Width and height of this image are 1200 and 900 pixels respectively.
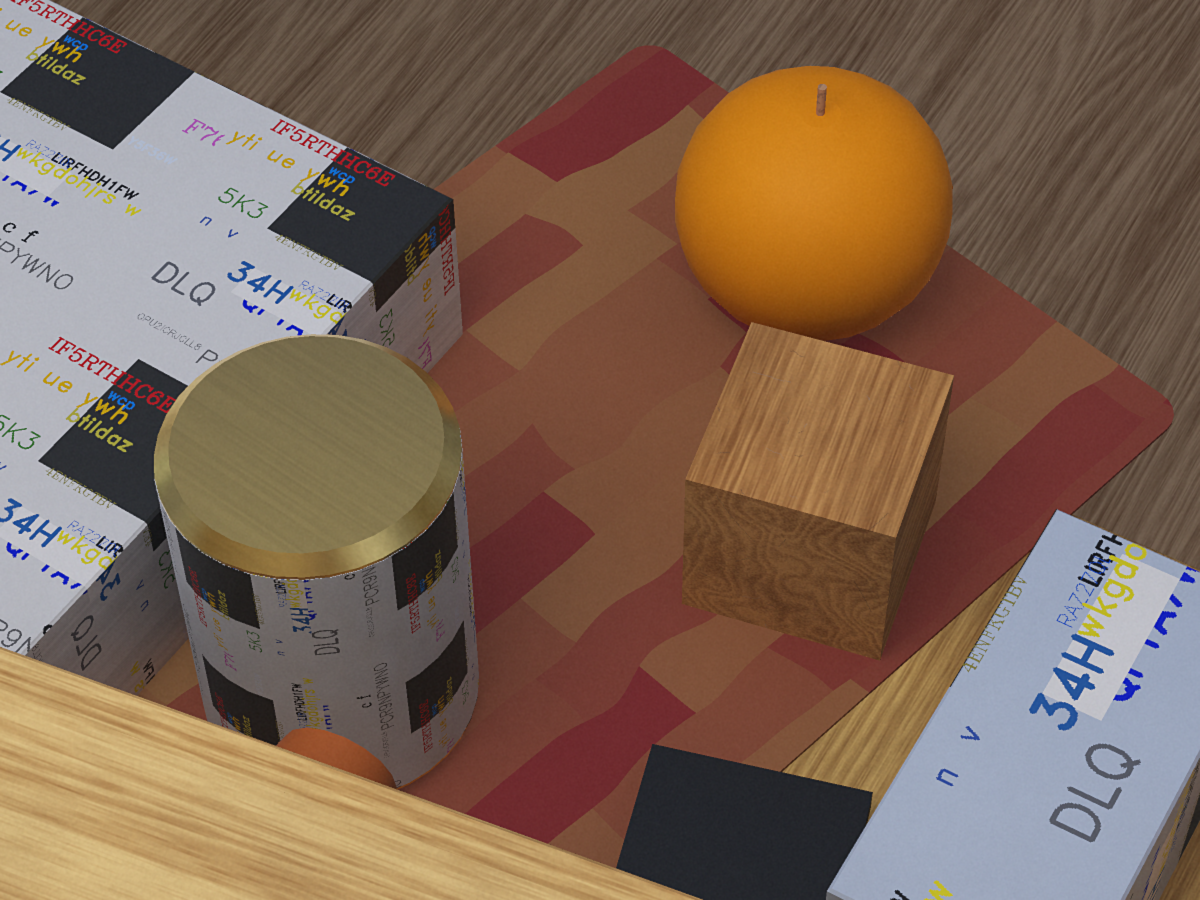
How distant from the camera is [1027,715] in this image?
666 mm

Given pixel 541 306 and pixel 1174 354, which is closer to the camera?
pixel 541 306

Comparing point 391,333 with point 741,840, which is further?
point 391,333

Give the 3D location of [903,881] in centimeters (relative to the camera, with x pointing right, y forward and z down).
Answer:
(6.9, 63.9, 9.8)

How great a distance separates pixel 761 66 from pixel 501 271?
106.4 cm

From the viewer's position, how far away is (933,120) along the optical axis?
1.86 meters

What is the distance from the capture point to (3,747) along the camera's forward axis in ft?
1.54

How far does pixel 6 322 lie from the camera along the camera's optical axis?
763 mm

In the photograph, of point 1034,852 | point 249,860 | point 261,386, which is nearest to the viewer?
point 249,860

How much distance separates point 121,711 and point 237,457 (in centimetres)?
19.4

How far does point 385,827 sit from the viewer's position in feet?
1.53

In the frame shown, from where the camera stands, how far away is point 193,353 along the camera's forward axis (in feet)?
2.48

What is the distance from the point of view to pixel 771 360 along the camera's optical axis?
2.485 ft

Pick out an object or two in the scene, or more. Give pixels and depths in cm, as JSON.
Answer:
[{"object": "can", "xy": [324, 547], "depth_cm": 65.5}]

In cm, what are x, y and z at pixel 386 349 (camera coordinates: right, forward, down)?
(-5.3, 69.4, -2.5)

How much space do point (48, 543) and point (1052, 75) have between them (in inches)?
50.20

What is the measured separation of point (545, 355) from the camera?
833 millimetres

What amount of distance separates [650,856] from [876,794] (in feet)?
0.21
